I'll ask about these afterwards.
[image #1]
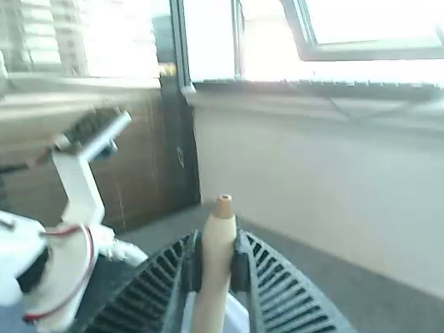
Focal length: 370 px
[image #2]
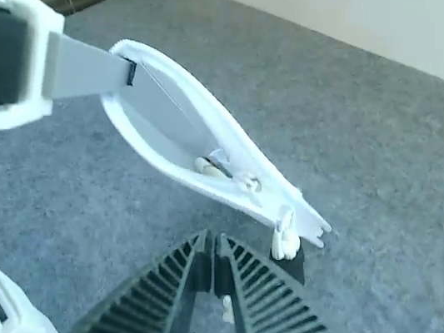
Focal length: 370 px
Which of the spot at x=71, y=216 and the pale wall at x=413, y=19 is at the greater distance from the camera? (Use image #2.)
The pale wall at x=413, y=19, I'd say.
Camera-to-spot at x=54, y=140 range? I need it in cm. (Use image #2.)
44.8 cm, roughly.
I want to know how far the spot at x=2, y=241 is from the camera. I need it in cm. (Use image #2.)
Its depth is about 36.2 cm.
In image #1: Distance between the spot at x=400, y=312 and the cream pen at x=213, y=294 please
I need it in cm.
Somewhere around 44.3 cm.
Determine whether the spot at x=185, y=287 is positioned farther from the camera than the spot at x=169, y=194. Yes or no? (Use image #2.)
No.
